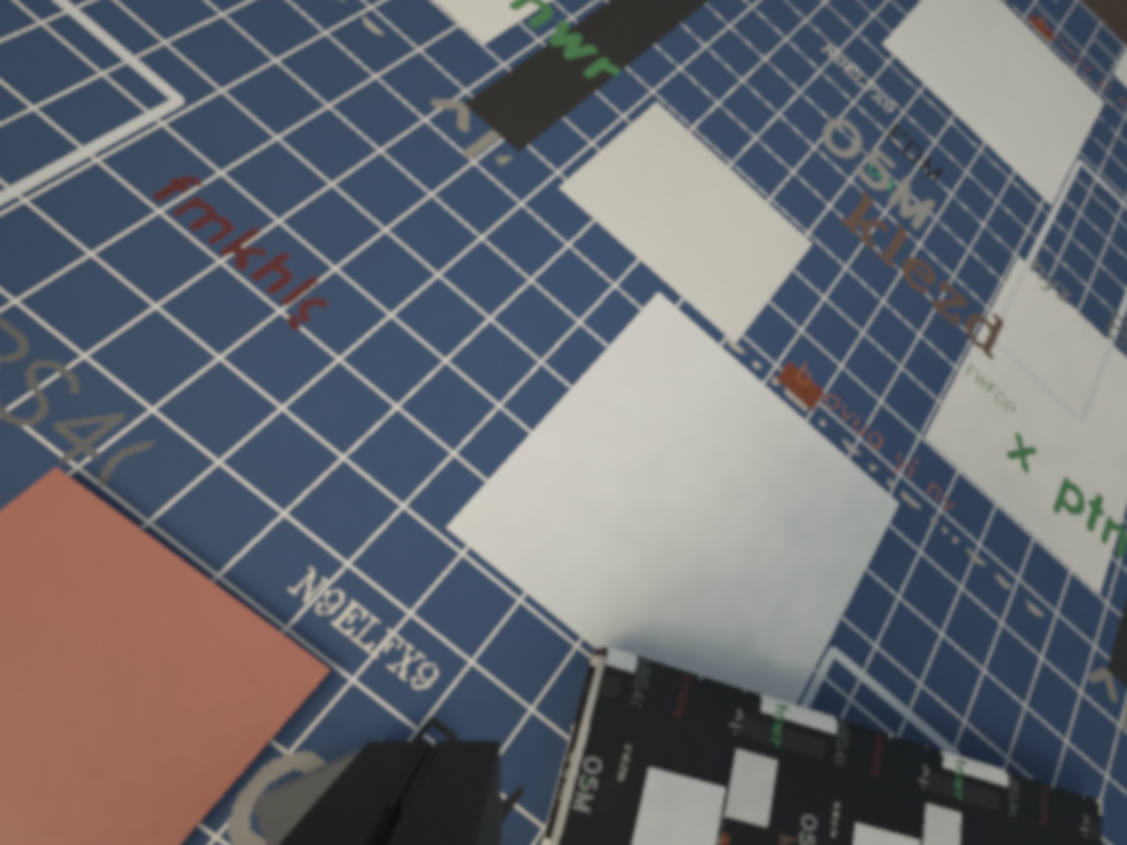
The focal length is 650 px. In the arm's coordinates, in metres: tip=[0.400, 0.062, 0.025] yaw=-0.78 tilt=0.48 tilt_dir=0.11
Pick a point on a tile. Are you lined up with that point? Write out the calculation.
Tile: at (26, 730)
Spot straight below the gripper: (416, 751)
Error right in the image: about -0.077 m
Error up in the image: about 0.008 m
Image right, in the arm's axes = (cos(yaw), sin(yaw)) = (cos(-0.78), sin(-0.78)) = (0.711, -0.703)
Image up, in the arm's axes = (-sin(yaw), cos(yaw)) = (0.703, 0.711)
Move = error right * image right + error up * image up = -0.077 * (0.711, -0.703) + 0.008 * (0.703, 0.711) = (-0.049, 0.060) m
Target = tip + move = (0.400, 0.062) + (-0.049, 0.060) = (0.351, 0.122) m
Length of the move = sqrt((-0.049)^2 + 0.060^2) = 0.077 m
Lined up (within 0.02 m)? 0.077 >= 0.02, so no
